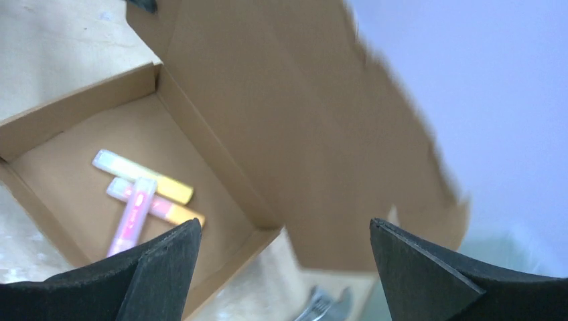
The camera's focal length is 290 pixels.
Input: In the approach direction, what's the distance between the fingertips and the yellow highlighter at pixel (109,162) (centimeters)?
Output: 16.6 cm
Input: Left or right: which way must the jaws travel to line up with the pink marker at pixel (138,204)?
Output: Left
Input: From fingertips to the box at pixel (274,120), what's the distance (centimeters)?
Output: 12.8 cm
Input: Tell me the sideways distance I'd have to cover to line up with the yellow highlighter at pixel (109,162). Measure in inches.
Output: 8.7 in left
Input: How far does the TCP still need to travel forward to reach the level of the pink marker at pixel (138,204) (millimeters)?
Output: 120 mm
